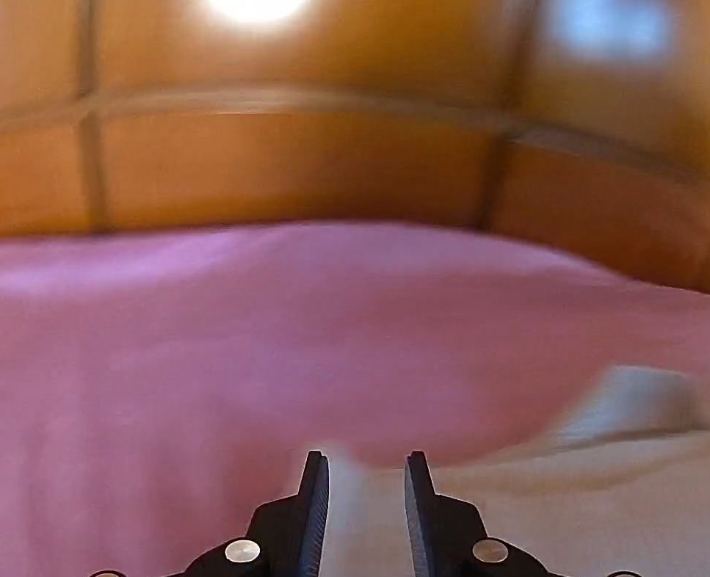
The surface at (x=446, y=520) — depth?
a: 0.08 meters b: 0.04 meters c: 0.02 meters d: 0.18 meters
a
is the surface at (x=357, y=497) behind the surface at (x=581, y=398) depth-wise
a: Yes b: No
b
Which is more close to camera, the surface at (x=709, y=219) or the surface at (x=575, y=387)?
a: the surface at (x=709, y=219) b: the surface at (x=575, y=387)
b
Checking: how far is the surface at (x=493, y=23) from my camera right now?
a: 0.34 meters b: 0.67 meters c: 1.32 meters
a
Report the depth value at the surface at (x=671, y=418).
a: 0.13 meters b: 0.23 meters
b
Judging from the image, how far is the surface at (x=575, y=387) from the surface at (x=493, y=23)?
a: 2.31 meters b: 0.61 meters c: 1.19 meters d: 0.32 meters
d
